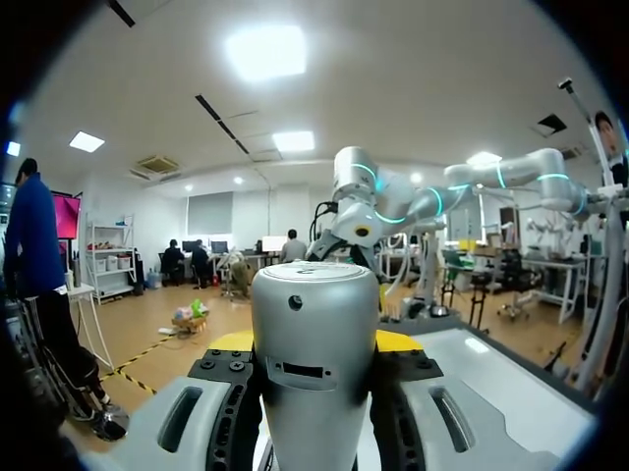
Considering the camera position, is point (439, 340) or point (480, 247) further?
point (480, 247)

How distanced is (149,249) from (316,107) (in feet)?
15.84

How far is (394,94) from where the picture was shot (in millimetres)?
1777

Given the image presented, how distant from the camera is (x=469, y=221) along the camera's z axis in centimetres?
387.5

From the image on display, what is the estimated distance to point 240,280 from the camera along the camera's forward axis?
339.4 centimetres

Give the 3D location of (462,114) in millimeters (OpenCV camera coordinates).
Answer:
(1856, -1674, 1831)

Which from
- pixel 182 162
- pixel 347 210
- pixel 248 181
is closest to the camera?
pixel 347 210

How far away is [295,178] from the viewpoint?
4.54 meters

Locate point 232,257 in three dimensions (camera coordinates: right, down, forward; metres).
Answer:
(-1.743, 0.296, 3.910)

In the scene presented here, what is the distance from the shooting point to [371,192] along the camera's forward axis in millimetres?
404

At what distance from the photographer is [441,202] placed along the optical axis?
1.821 feet

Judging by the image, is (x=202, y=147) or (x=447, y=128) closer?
(x=447, y=128)

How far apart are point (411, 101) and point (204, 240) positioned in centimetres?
515.8

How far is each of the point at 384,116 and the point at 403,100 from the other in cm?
41.6

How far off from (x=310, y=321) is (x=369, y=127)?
3112 mm

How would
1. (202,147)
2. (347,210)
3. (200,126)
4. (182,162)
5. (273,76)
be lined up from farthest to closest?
(182,162) → (202,147) → (200,126) → (273,76) → (347,210)

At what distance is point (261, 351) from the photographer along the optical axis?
2.83 inches

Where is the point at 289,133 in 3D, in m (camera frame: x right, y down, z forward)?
(-0.440, -1.599, 2.732)

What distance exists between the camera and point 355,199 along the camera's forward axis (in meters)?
0.39

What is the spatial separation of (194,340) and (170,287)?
9.878 ft

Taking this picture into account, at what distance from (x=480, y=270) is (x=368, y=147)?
2.65 m

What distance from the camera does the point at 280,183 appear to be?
15.904ft

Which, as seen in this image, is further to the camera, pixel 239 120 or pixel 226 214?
pixel 226 214
